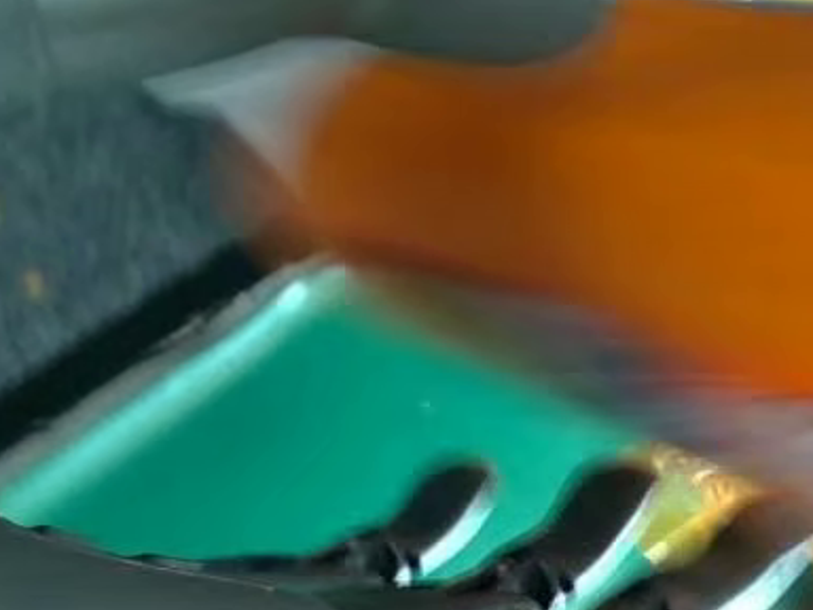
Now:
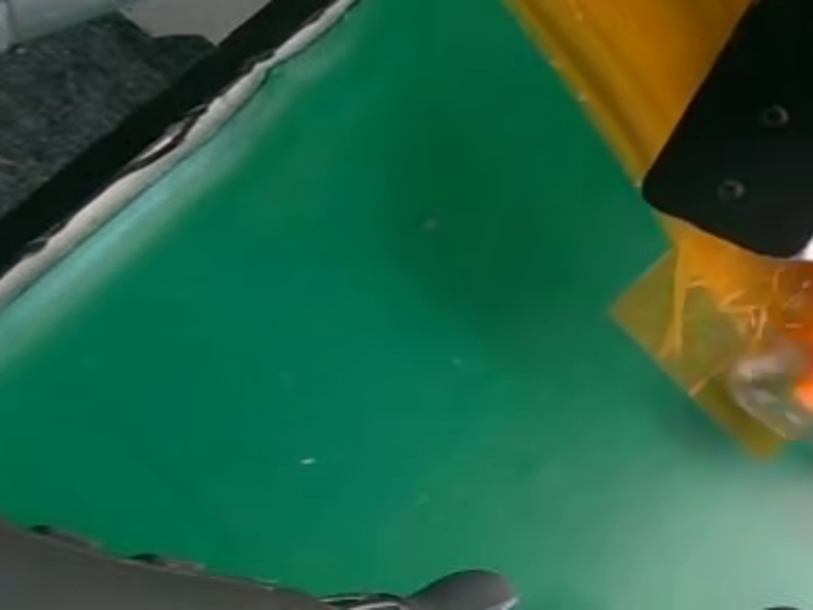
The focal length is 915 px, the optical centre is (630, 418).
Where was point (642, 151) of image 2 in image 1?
hidden
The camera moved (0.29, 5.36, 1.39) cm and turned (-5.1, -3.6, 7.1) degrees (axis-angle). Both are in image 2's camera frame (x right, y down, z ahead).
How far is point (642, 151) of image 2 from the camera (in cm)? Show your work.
Match in image 1: hidden, so can't triangulate
Depth by eye ≈ 32.1 cm
